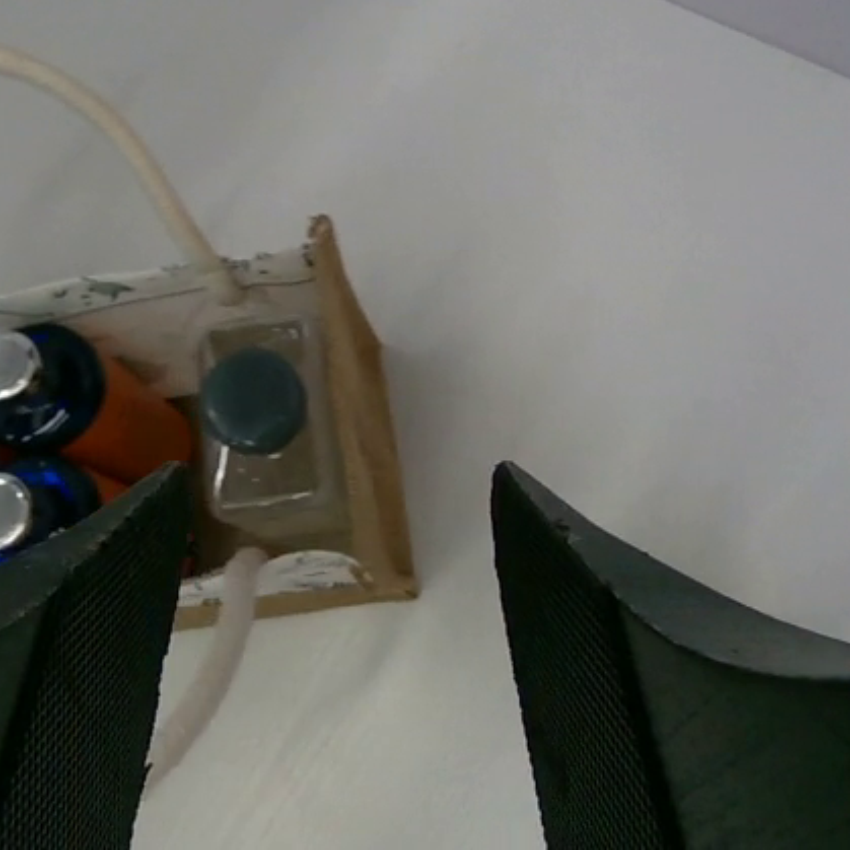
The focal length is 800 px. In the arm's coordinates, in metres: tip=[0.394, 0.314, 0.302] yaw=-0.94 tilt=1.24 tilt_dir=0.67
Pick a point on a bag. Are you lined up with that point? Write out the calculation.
Bag: at (147, 317)
Where the gripper would land if lowered straight down: (408, 598)
Gap right in the picture ≈ -0.107 m
Gap up in the picture ≈ 0.111 m
Picture right, in the arm's axes = (cos(yaw), sin(yaw)) = (cos(-0.94), sin(-0.94)) = (0.590, -0.808)
Picture up, in the arm's axes = (-sin(yaw), cos(yaw)) = (0.808, 0.590)
Move = gap right × picture right + gap up × picture up = -0.107 × (0.590, -0.808) + 0.111 × (0.808, 0.590) = (0.027, 0.152) m
New position = tip + move = (0.394, 0.314) + (0.027, 0.152) = (0.421, 0.466) m
Length of the move = √(0.027² + 0.152²) = 0.154 m
Lined up (within 0.02 m)? 0.154 ≥ 0.02, so no
